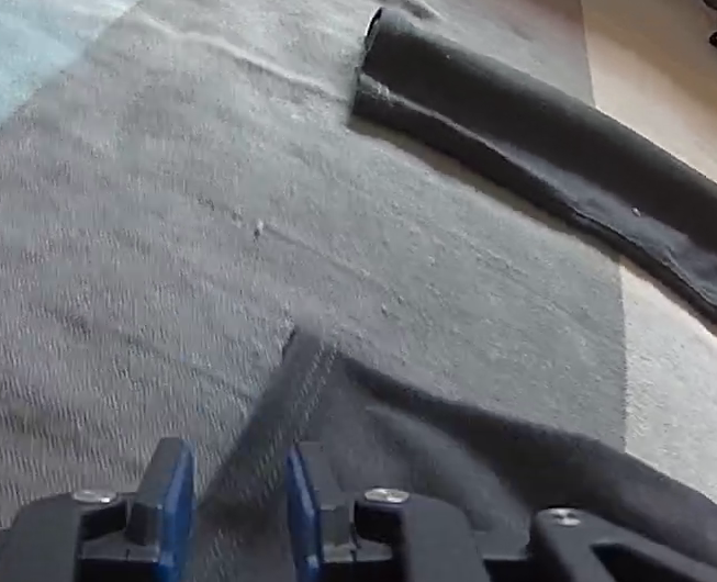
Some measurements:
The real-world distance between the point at (699, 380) and the point at (505, 231) is approximately 10 cm.
Of the point at (673, 230) and the point at (699, 380), the more distant from the viewpoint is the point at (673, 230).
Seen from the camera, the point at (74, 474) lies at a depth of 18 cm.
Between the point at (579, 176) and the point at (534, 468), the greater distance from the camera belongs to the point at (579, 176).
The nearer to the camera, of the point at (198, 165) and the point at (505, 231), is the point at (198, 165).
